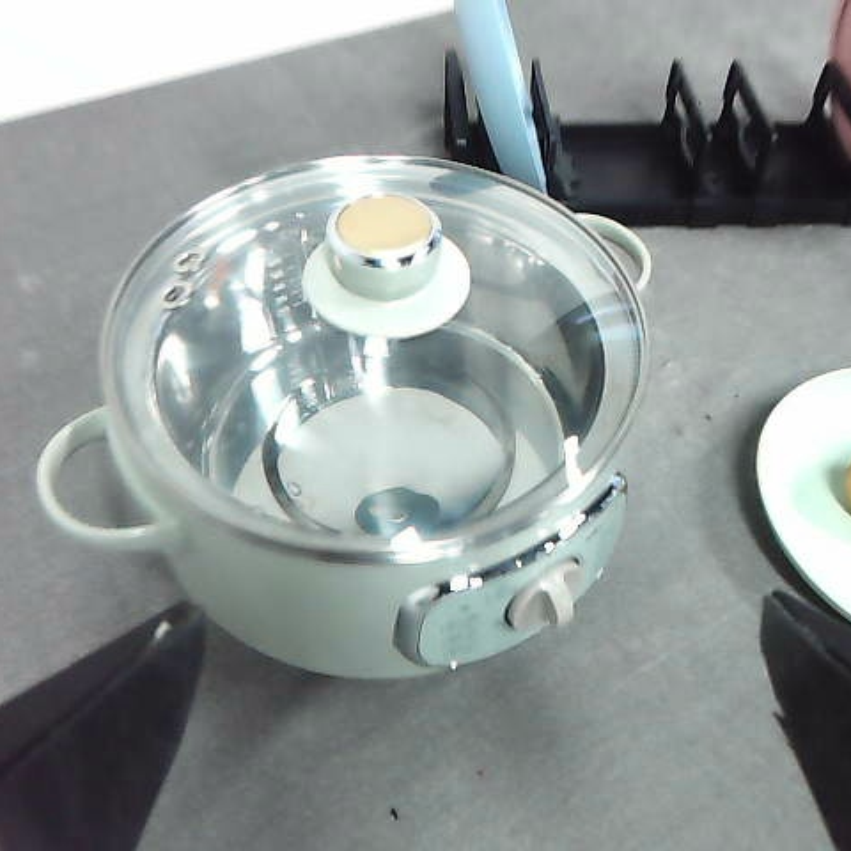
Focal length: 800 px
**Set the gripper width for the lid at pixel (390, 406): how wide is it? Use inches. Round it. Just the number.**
9

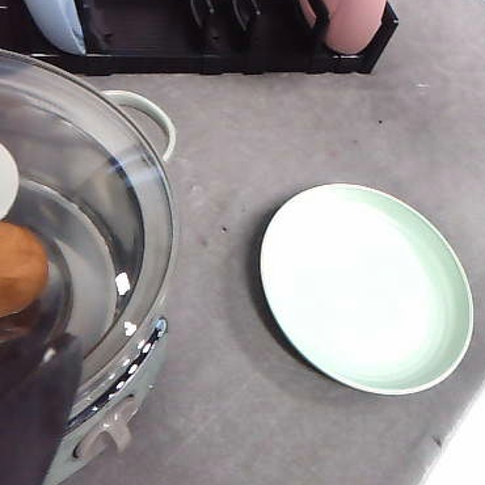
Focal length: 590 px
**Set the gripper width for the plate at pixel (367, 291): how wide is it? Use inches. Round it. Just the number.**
8

